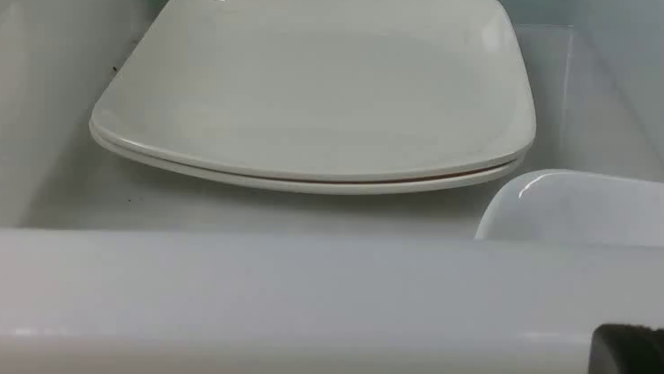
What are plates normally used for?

Serving food

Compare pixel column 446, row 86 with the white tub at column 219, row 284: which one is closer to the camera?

the white tub at column 219, row 284

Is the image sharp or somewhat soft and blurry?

Somewhat soft and blurry

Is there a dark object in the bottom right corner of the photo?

Yes

